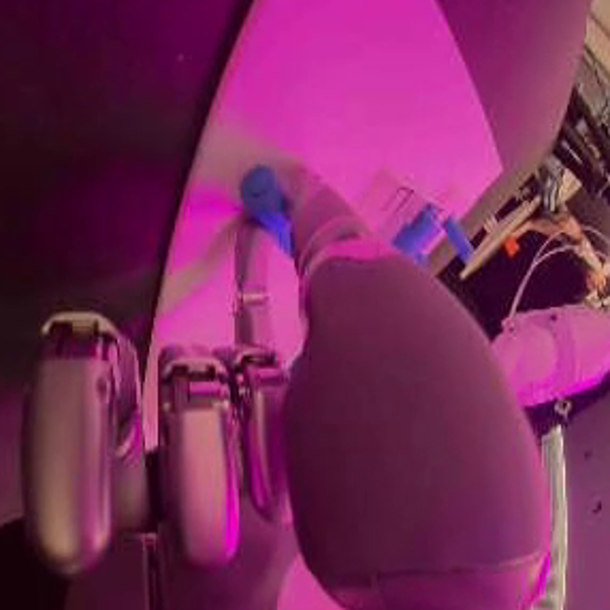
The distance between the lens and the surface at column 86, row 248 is 8.1 centimeters.
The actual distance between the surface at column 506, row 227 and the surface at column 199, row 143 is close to 171.9 centimeters.
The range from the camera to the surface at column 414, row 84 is 11.1 centimeters.
